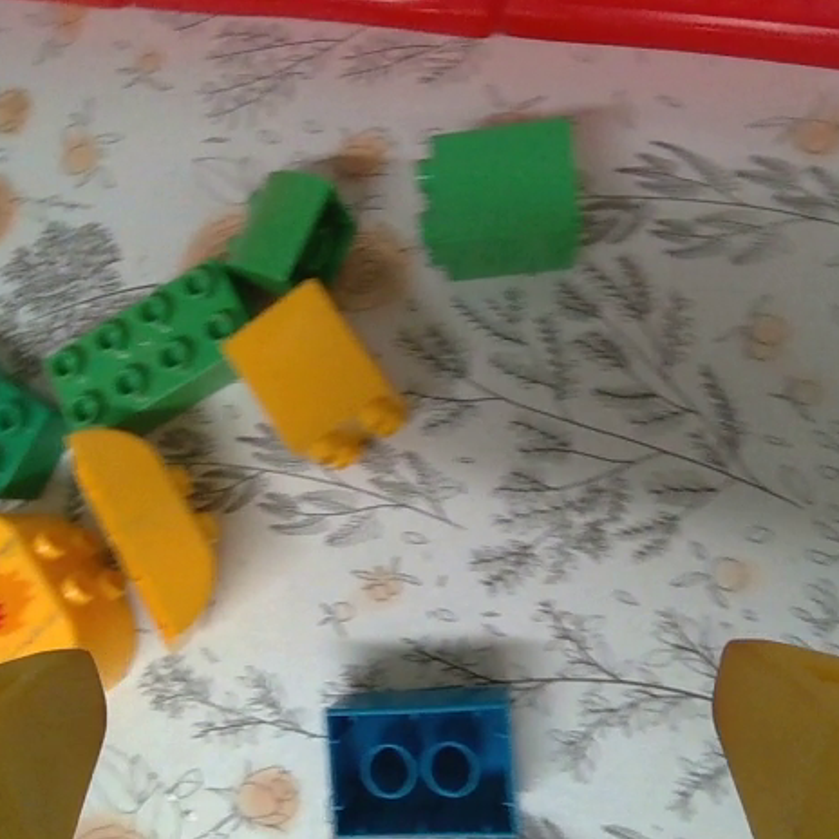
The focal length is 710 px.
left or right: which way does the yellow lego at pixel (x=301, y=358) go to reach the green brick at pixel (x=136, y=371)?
left
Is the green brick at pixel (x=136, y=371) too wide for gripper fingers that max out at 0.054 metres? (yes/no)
no
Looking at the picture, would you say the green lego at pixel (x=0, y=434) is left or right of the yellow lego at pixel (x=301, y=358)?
left
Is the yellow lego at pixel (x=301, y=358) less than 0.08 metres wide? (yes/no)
yes
